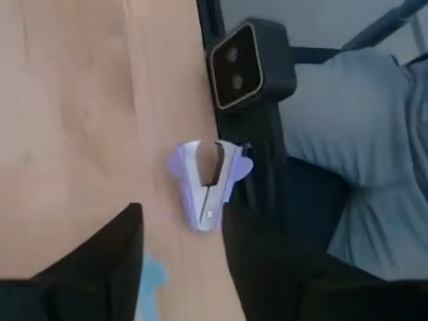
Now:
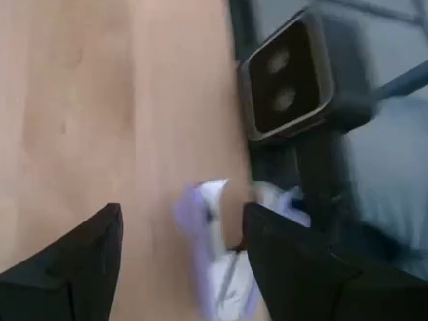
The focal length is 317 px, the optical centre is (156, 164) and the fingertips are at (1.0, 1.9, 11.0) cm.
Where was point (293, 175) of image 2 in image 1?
[245, 132]
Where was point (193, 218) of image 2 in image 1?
[179, 166]
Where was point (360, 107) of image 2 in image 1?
[283, 87]
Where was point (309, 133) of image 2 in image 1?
[253, 104]
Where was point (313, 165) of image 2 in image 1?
[256, 126]
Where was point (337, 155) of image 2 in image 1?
[271, 119]
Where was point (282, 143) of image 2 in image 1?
[236, 112]
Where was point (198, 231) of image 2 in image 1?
[184, 175]
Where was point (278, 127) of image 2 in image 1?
[232, 102]
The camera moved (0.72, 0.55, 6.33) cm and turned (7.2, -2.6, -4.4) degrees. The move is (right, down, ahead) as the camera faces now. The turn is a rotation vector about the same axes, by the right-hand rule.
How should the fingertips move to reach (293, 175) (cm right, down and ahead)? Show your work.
Same point in image 1: (245, 132)
Lens distortion: small
With the camera's turn undone = (245, 132) rotated by (-7.2, 2.6, 4.4) degrees = (261, 179)
Shift in x = 261 - 293 = -32 px
Pixels from centre = 261 - 156 = 105 px
Depth = (focal length · move right - pixels from centre · move ahead) / shift = (317 · 0.72 - 105 · 6.33) / (-32) = (228.24 - 664.65) / (-32) = -436.41 / (-32) = 13.6 cm
Right of the camera = (x - centre x) · depth / focal length = (293 - 156) · 13.6 / 317 = 5.9 cm
Down from the camera = (y - centre y) · depth / focal length = (175 - 164) · 13.6 / 317 = 0.5 cm
From the fingertips = (right, down, depth) - fingertips = (5.9, 0.5, 13.6) - (1.0, 1.9, 11.0) = (4.9, -1.4, 2.6) cm
Would closing now pinch that exact spot? no
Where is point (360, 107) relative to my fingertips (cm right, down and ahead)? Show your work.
Same point in image 1: (283, 87)
Lens distortion: small
With the camera's turn undone = (283, 87) rotated by (-7.2, 2.6, 4.4) degrees = (301, 137)
Shift in x = 301 - 360 = -59 px
Pixels from centre = 301 - 156 = 145 px
Depth = (focal length · move right - pixels from centre · move ahead) / shift = (317 · 0.72 - 145 · 6.33) / (-59) = (228.24 - 917.85) / (-59) = -689.61 / (-59) = 11.7 cm
Right of the camera = (x - centre x) · depth / focal length = (360 - 156) · 11.7 / 317 = 7.5 cm
Down from the camera = (y - centre y) · depth / focal length = (107 - 164) · 11.7 / 317 = -2.1 cm
From the fingertips = (right, down, depth) - fingertips = (7.5, -2.1, 11.7) - (1.0, 1.9, 11.0) = (6.5, -4.0, 0.7) cm
Would closing now pinch that exact spot? no
